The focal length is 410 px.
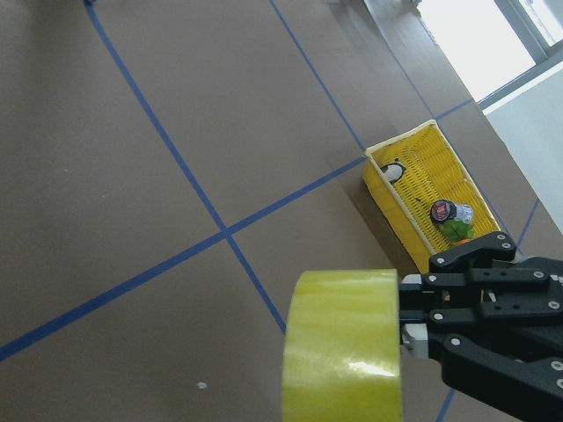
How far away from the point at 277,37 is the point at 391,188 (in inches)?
14.35

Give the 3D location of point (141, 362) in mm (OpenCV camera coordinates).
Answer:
(-132, 141, 384)

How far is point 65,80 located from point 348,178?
46.0cm

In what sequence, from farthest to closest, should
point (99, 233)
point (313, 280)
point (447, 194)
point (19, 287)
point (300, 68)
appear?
point (447, 194), point (300, 68), point (99, 233), point (19, 287), point (313, 280)

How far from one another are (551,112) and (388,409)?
1.925 metres

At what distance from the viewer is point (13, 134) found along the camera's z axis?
1.312ft

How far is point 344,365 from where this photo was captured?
0.189 meters

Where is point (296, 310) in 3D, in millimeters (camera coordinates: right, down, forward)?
(8, 51, 211)

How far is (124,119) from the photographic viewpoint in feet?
1.603

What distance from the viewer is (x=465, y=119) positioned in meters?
1.264

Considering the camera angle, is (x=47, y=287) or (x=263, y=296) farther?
(x=263, y=296)

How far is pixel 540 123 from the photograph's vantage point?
68.18 inches

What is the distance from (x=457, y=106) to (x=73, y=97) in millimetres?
1140

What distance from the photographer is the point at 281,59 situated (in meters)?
0.758

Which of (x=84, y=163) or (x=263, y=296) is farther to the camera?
(x=263, y=296)

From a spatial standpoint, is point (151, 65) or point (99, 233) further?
point (151, 65)

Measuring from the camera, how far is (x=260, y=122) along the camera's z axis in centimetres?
64.3

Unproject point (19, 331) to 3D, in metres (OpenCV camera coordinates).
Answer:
(-0.216, 0.098, 0.336)

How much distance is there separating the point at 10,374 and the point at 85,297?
0.273 ft

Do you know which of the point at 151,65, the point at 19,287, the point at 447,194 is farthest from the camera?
the point at 447,194

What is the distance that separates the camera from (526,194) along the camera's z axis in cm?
132.3

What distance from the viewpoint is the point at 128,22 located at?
55.9 centimetres

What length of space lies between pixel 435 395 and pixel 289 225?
345mm
